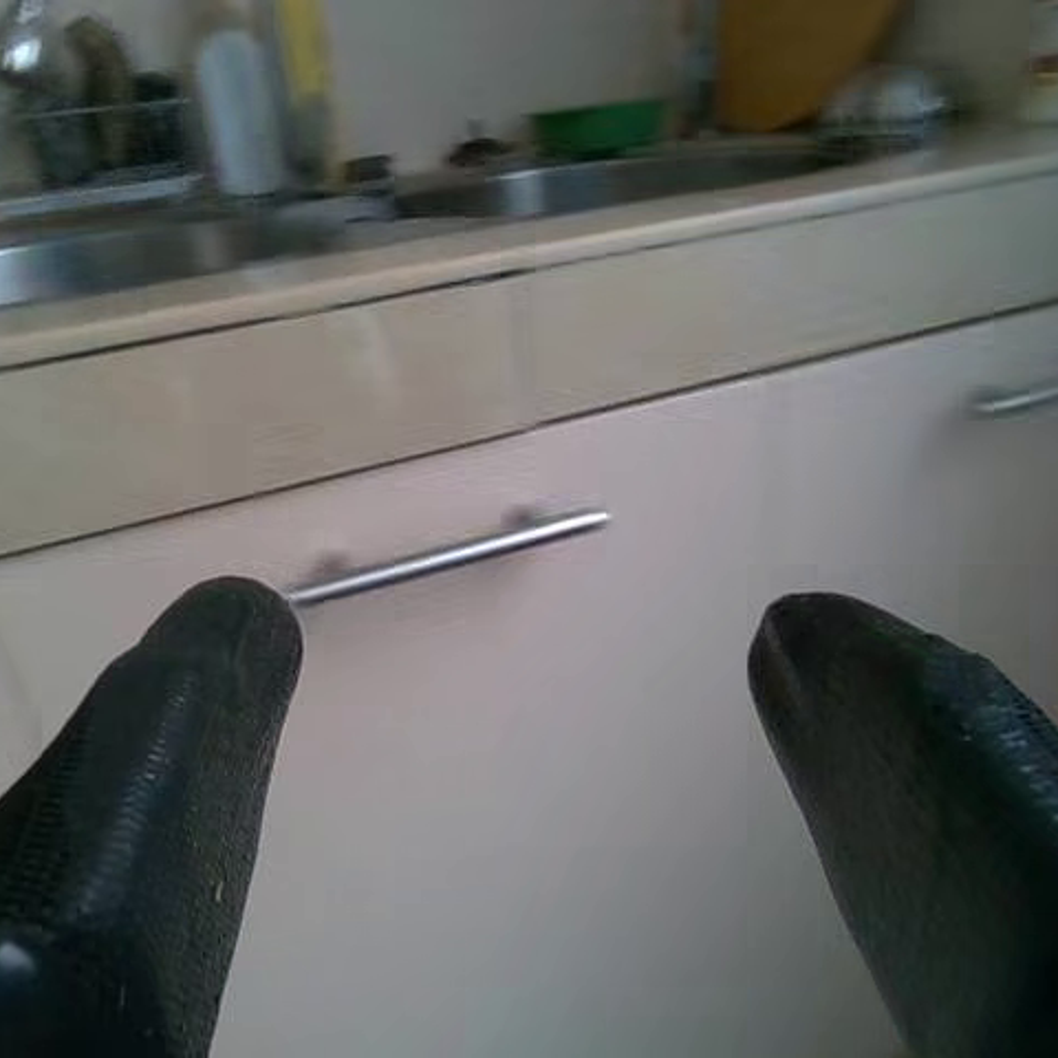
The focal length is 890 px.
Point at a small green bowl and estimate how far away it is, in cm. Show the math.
Pixel: (580, 133)
Edge pixels: (534, 140), (663, 124)
Span in the image = sqrt((663 - 534)**2 + (140 - 124)**2) = 130 px
True span ~ 13.0 cm
Depth = focal length * true span / span in the image = 890 * 13.0 / 130 = 89.0 cm
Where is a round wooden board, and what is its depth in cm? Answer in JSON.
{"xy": [790, 54], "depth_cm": 83.8}
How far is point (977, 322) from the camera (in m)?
0.489
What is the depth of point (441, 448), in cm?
39.2
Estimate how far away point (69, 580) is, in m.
0.357
